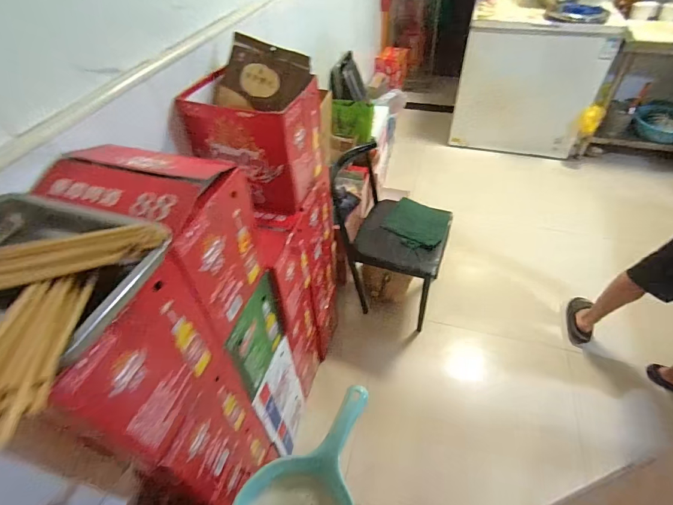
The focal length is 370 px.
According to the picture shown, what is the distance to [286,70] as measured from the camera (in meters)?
0.876

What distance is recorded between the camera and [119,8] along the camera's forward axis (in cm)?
78.2

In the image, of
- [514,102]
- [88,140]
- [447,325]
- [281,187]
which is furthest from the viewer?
[514,102]

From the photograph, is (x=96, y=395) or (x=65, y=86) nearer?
(x=96, y=395)

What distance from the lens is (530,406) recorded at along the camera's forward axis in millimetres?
1457

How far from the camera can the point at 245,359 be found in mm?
816

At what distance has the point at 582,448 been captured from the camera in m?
1.285

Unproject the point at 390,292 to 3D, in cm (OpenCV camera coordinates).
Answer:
(24.9, 18.3, 169.5)

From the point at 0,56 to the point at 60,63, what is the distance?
11.2 cm

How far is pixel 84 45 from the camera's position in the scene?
0.742 meters

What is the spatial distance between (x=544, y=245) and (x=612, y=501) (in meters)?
2.166

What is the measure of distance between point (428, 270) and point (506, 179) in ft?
4.913

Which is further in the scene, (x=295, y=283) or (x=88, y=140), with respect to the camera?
(x=295, y=283)

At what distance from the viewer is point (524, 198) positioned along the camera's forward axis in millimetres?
2512

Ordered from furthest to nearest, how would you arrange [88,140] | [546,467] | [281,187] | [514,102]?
1. [514,102]
2. [546,467]
3. [281,187]
4. [88,140]

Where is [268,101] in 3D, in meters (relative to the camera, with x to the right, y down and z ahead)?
(-0.166, -0.370, 0.900)

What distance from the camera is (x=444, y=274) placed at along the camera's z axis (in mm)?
1900

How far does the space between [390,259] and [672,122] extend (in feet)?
6.223

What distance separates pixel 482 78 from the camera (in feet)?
7.194

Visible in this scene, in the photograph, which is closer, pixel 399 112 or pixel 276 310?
pixel 276 310

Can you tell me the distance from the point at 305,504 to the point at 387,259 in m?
1.002

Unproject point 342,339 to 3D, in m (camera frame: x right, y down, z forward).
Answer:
(0.028, 0.392, 1.655)

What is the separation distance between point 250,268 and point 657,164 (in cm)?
258.6
